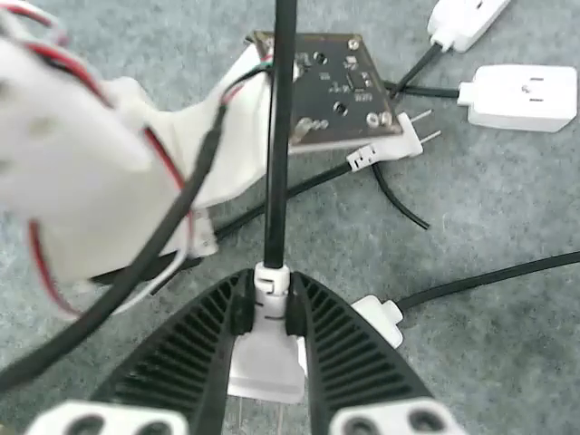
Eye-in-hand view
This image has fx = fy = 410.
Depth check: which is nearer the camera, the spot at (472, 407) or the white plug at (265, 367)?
Looks like the white plug at (265, 367).
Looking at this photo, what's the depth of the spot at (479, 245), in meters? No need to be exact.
0.22 m.
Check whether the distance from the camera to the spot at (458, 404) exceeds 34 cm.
No
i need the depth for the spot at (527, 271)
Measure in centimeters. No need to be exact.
Looks like 22 cm.
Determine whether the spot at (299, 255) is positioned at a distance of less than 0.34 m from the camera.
Yes
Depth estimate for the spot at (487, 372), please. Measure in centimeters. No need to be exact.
Somewhere near 21 cm.
